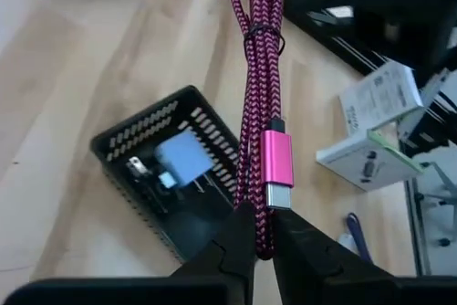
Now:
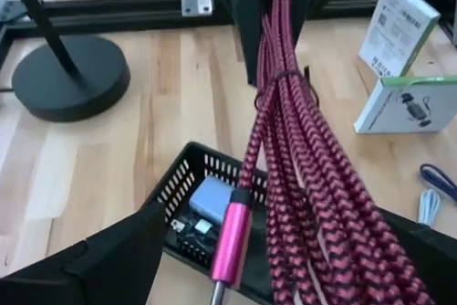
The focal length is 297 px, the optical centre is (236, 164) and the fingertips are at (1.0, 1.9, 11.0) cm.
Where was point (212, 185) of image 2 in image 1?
[189, 143]
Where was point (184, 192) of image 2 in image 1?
[148, 134]
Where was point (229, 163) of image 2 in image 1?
[220, 129]
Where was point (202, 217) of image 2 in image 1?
[168, 171]
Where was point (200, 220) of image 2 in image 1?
[165, 172]
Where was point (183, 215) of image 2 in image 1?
[141, 158]
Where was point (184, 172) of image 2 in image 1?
[165, 114]
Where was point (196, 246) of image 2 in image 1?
[150, 194]
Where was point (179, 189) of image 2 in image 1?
[146, 129]
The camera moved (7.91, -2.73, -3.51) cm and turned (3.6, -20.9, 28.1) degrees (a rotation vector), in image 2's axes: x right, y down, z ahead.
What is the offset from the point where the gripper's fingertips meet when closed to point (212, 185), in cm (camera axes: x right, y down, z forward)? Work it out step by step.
Same point in image 1: (189, 143)
Lens distortion: small
With the camera's turn undone = (189, 143) rotated by (-3.6, 20.9, -28.1) degrees = (294, 159)
Parallax in x = 294 - 212 = 82 px
Pixels from centre = 294 - 236 = 58 px
Depth = (focal length · move right - pixels from centre · move ahead) / parallax = (297 · 7.91 - 58 · (-3.51)) / 82 = (2349.27 - (-203.58)) / 82 = 2552.85 / 82 = 31.1 cm
Right of the camera = (x - centre x) · depth / focal length = (212 - 236) · 31.1 / 297 = -2.5 cm
Down from the camera = (y - centre y) · depth / focal length = (185 - 164) · 31.1 / 297 = 2.2 cm
Offset = (right, down, depth) - fingertips = (-2.5, 2.2, 31.1) - (1.0, 1.9, 11.0) = (-3.5, 0.3, 20.1) cm
If I closed now, would that point be between the fingertips? no
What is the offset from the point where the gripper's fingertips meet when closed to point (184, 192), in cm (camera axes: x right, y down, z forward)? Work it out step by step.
Same point in image 1: (148, 134)
Lens distortion: small
With the camera's turn undone = (148, 134) rotated by (-3.6, 20.9, -28.1) degrees = (256, 170)
Parallax in x = 256 - 184 = 72 px
Pixels from centre = 256 - 236 = 20 px
Depth = (focal length · move right - pixels from centre · move ahead) / parallax = (297 · 7.91 - 20 · (-3.51)) / 72 = (2349.27 - (-70.2)) / 72 = 2419.47 / 72 = 33.6 cm
Right of the camera = (x - centre x) · depth / focal length = (184 - 236) · 33.6 / 297 = -5.9 cm
Down from the camera = (y - centre y) · depth / focal length = (192 - 164) · 33.6 / 297 = 3.2 cm
Offset = (right, down, depth) - fingertips = (-5.9, 3.2, 33.6) - (1.0, 1.9, 11.0) = (-6.9, 1.3, 22.6) cm
If I closed now, would that point be between the fingertips? no
